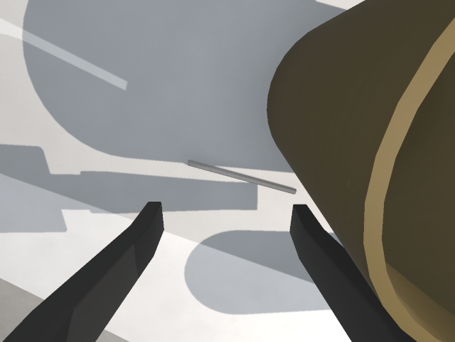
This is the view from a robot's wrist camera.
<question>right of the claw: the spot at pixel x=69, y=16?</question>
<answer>No</answer>
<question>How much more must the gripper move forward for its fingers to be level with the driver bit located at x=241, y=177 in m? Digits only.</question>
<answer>0.02</answer>
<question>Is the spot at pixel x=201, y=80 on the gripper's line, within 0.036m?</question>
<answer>No</answer>
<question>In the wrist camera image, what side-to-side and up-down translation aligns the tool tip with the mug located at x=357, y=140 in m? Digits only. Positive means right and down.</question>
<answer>0.02, -0.07</answer>
